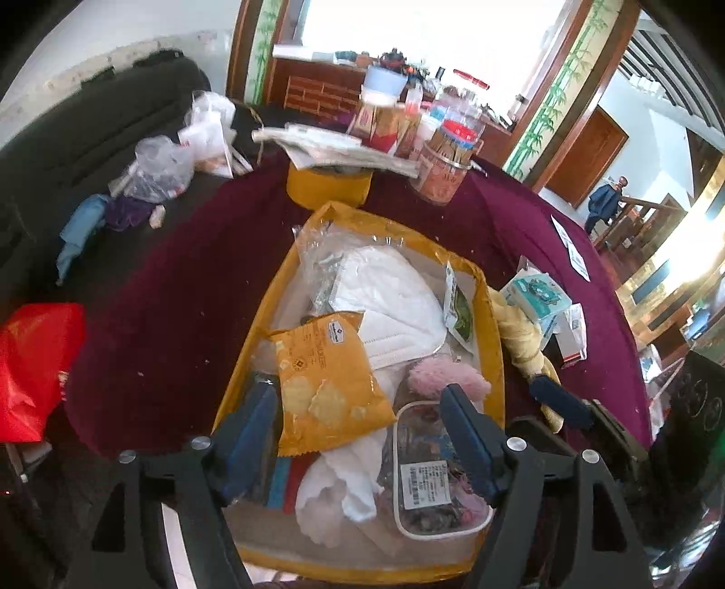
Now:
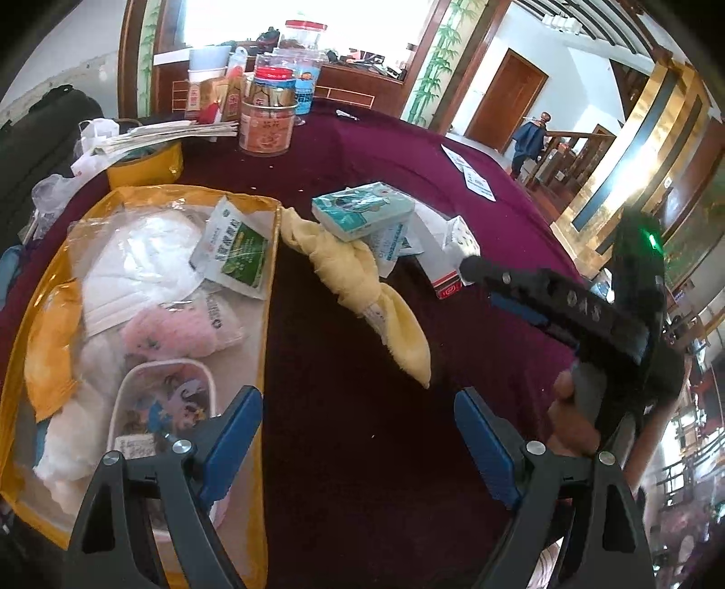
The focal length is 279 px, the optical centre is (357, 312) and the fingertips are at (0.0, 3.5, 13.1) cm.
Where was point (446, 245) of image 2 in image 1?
[573, 330]
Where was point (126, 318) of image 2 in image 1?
[403, 358]
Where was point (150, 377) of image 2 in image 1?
[429, 413]
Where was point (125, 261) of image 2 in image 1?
[375, 295]
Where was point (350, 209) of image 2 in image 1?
[540, 299]
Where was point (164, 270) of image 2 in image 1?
[417, 316]
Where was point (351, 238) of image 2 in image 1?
[538, 321]
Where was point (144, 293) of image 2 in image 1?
[411, 336]
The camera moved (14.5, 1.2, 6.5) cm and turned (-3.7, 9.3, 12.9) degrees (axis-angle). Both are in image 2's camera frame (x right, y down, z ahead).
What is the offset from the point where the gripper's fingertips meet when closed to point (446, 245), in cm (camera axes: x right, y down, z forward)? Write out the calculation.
Same point in image 1: (573, 330)
Lens distortion: too large to triangulate
Estimated depth ≈ 26.9 cm
Right of the camera ≈ 9.1 cm
Down from the camera ≈ -6.8 cm
Offset = (right, down, depth) - fingertips = (9.1, -6.8, 26.9) - (0.0, 3.5, 13.1) = (9.1, -10.3, 13.8) cm
Between the fingers? no
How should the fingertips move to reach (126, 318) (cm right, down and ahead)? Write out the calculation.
Same point in image 1: (403, 358)
Lens distortion: too large to triangulate
Estimated depth ≈ 12.4 cm
Right of the camera ≈ -13.8 cm
Down from the camera ≈ 0.4 cm
Offset = (right, down, depth) - fingertips = (-13.8, 0.4, 12.4) - (0.0, 3.5, 13.1) = (-13.8, -3.1, -0.7) cm
Between the fingers? no
